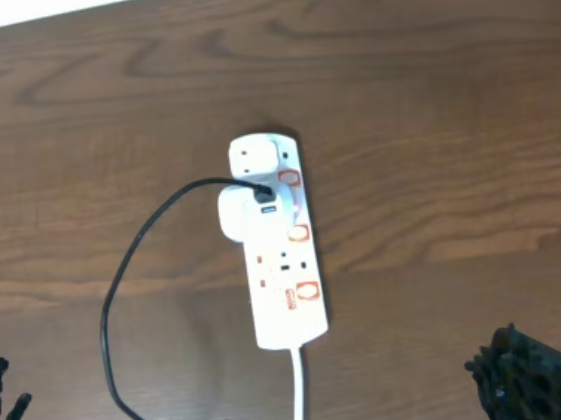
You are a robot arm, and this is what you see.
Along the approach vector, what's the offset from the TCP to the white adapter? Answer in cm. ~31.3 cm
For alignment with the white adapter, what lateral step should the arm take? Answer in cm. 3.3 cm to the right
